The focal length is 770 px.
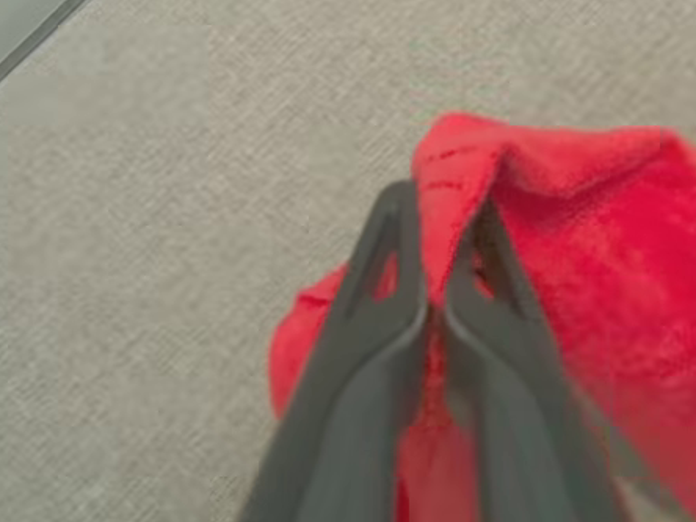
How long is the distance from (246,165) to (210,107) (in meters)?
0.031

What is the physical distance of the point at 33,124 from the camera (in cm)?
30.7

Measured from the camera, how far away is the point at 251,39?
293 mm

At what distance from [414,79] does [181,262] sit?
10.4cm

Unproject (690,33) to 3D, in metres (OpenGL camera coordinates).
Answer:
(0.121, 0.080, -0.253)

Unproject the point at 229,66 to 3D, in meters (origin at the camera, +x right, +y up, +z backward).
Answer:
(-0.045, 0.075, -0.291)

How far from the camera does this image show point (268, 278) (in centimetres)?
26.0

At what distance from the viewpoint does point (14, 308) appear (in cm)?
28.1

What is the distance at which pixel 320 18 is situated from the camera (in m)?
0.288

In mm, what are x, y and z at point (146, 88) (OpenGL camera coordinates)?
(-78, 68, -299)

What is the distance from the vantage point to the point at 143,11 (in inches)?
12.36

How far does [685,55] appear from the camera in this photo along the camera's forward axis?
25.1 cm

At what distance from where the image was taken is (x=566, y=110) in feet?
0.837

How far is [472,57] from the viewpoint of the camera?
26.7cm
